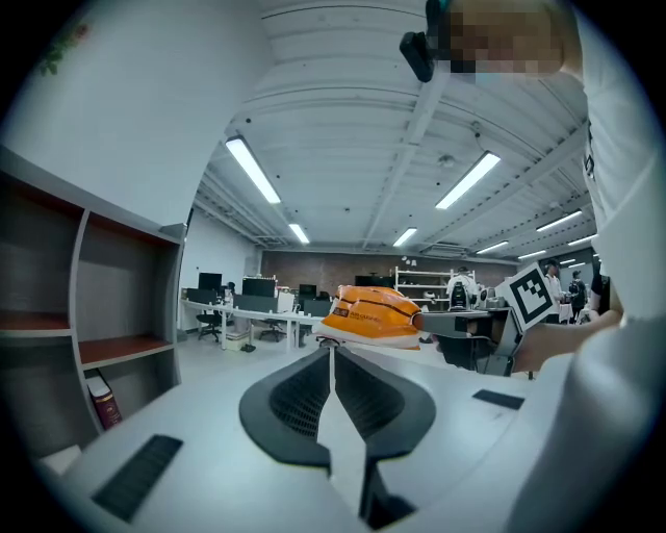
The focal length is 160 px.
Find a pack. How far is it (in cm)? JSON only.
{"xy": [369, 316], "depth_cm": 19.5}
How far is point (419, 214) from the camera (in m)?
3.255
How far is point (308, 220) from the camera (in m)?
3.862
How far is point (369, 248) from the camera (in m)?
4.950
